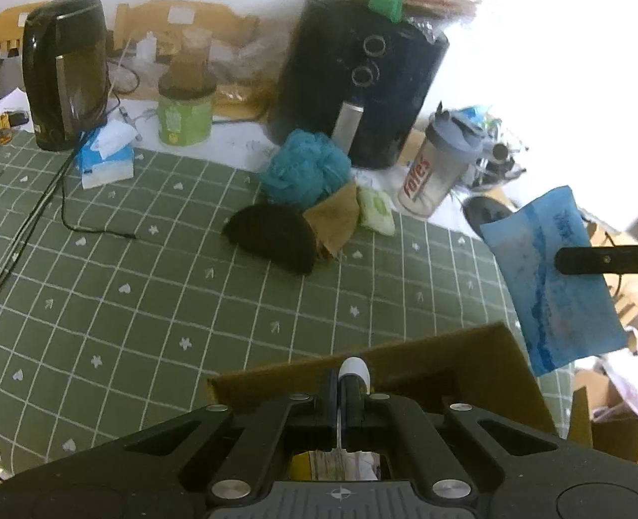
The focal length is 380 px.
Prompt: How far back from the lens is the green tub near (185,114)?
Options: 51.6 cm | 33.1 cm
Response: 51.6 cm

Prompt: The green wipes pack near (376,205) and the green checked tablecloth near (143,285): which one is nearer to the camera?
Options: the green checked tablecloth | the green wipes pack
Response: the green checked tablecloth

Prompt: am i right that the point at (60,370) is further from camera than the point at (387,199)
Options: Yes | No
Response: No

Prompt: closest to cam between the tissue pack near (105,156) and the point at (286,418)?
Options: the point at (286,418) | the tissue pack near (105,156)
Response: the point at (286,418)

